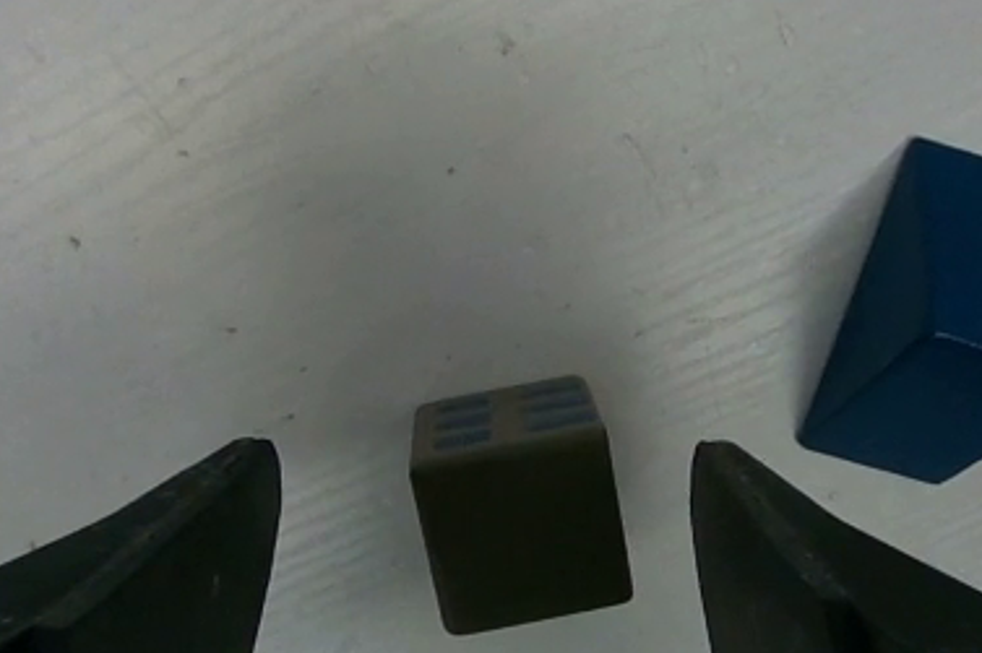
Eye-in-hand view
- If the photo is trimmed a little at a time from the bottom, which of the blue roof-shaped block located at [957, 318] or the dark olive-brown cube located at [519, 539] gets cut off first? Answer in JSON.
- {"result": "the dark olive-brown cube"}
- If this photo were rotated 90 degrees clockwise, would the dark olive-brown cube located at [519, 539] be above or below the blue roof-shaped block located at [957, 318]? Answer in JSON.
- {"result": "above"}
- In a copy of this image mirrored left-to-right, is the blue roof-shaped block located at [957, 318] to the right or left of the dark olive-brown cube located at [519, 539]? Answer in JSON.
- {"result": "left"}
